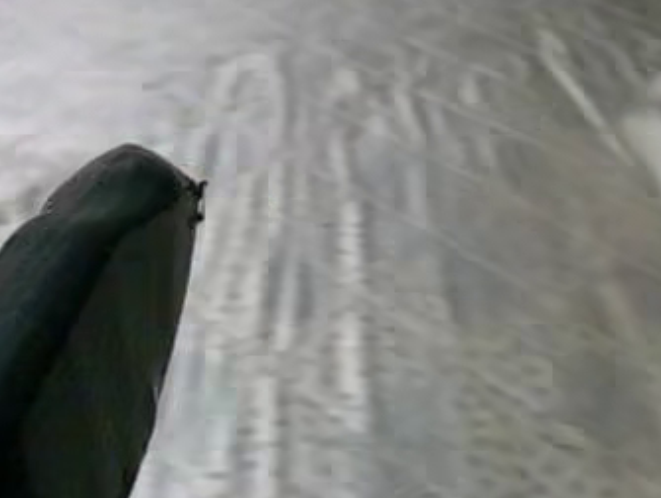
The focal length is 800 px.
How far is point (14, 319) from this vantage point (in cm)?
6.7

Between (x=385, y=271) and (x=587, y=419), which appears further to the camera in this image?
(x=385, y=271)

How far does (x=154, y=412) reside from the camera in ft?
0.314

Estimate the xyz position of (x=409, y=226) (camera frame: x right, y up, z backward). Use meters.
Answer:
(0.073, 0.021, -0.731)

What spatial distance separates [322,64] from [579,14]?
0.384m

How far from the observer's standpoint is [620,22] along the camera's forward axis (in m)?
1.043

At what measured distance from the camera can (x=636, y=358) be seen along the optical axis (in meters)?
0.619

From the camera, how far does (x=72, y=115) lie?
34.02 inches

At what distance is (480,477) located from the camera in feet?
1.778

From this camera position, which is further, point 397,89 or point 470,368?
point 397,89

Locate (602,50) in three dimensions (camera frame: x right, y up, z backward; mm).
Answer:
(349, 252, -986)

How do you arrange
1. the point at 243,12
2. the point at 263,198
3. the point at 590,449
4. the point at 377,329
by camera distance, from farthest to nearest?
the point at 243,12, the point at 263,198, the point at 377,329, the point at 590,449

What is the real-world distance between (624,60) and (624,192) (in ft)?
0.910

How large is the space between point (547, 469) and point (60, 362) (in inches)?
20.65

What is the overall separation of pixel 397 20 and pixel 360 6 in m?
0.063

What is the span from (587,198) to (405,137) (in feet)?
0.647

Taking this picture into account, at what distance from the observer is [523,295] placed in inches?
26.32

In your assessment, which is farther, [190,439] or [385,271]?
[385,271]

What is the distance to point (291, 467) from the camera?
548 mm

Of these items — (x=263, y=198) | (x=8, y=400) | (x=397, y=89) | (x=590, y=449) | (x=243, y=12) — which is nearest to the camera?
(x=8, y=400)

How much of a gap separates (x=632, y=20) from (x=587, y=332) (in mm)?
597

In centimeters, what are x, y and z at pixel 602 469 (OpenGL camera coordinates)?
(18.3, -14.7, -54.6)

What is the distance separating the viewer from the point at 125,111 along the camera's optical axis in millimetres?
867
